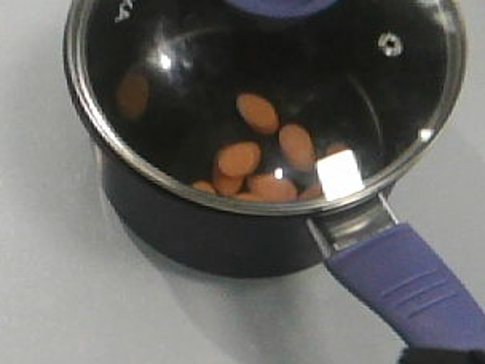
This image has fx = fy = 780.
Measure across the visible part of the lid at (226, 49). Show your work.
True size ≈ 17.1 cm
Opposite edges: (66, 49), (463, 49)
Apparent size = 463 − 66 = 397 px
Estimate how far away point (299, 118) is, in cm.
38.1
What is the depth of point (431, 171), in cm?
42.3
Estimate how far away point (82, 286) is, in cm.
39.1
